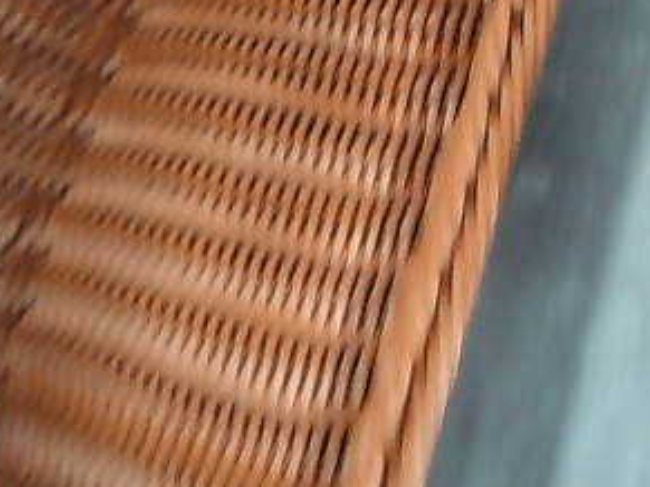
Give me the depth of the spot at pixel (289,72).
around 318 millimeters
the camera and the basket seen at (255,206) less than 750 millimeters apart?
yes
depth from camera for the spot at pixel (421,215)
around 293 millimeters
